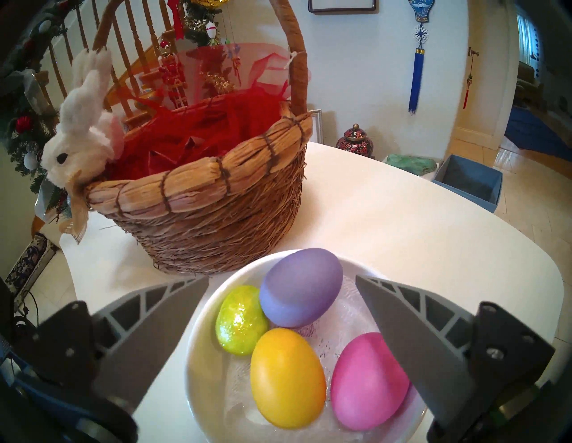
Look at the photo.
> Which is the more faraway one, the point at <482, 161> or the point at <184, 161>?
The point at <482, 161>
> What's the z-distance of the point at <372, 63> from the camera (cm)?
108.0 centimeters
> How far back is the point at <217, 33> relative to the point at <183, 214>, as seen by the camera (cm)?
76.9 centimeters
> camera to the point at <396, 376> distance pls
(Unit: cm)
9.7 centimeters
